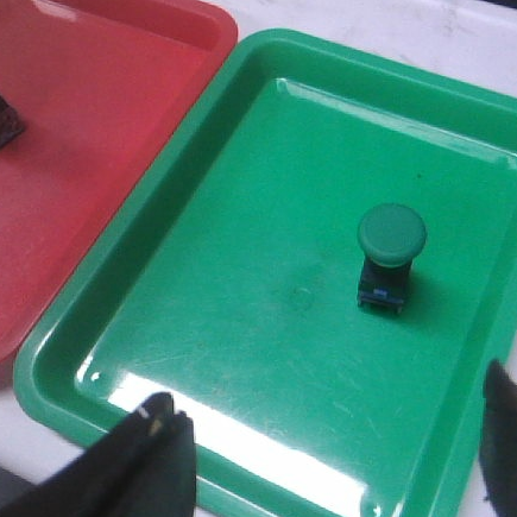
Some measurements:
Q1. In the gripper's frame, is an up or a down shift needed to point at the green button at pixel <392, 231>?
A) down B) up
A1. A)

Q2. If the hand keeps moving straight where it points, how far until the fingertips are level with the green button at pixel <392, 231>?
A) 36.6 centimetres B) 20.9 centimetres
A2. B)

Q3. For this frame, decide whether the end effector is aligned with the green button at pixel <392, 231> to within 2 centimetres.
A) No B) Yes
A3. A)

